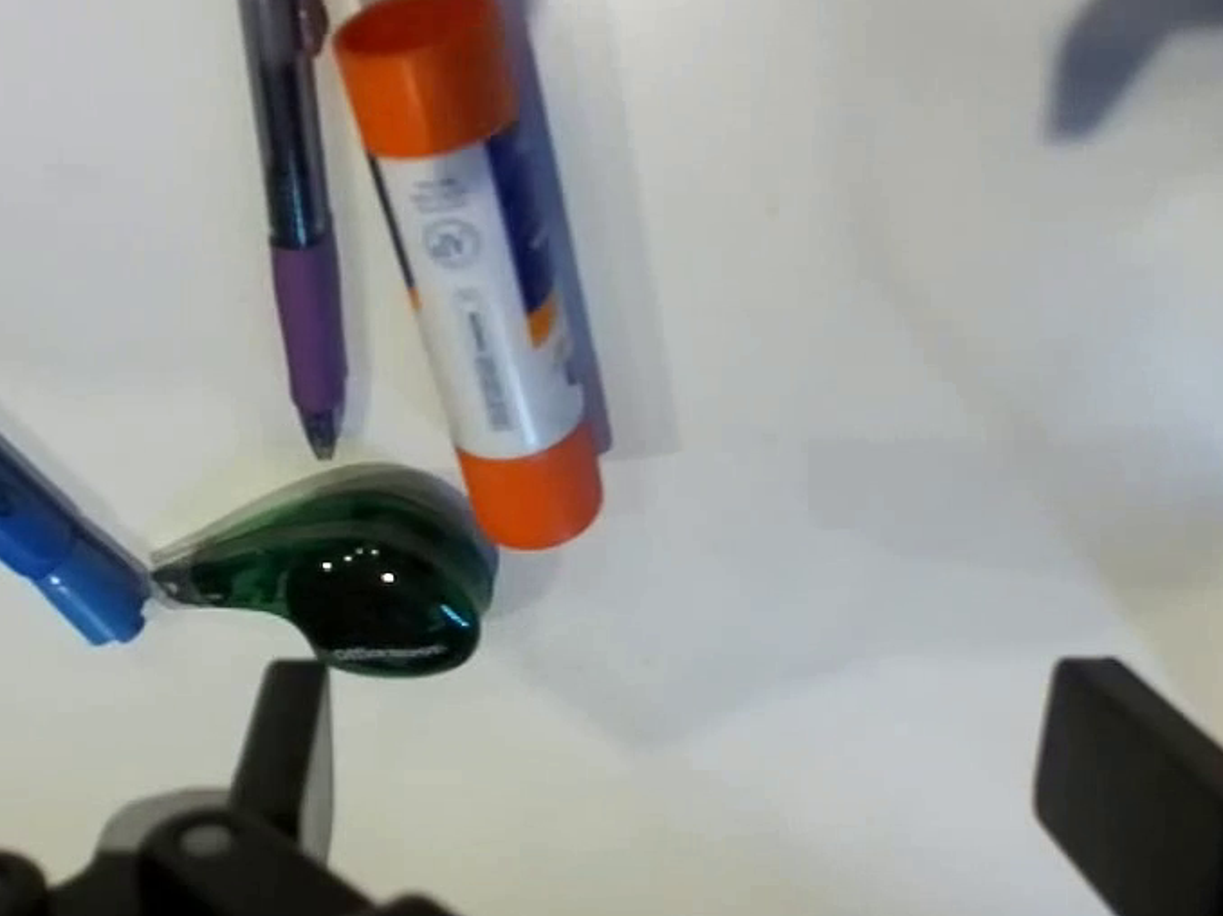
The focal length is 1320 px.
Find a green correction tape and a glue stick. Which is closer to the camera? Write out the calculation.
Green correction tape: at (356, 556), depth ≈ 29.4 cm
Glue stick: at (421, 45), depth ≈ 19.9 cm
Depths: 19.9 < 29.4
Closer to the camera: glue stick
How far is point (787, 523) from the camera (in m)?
0.301
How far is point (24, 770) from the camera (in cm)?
41.5
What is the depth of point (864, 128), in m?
0.235
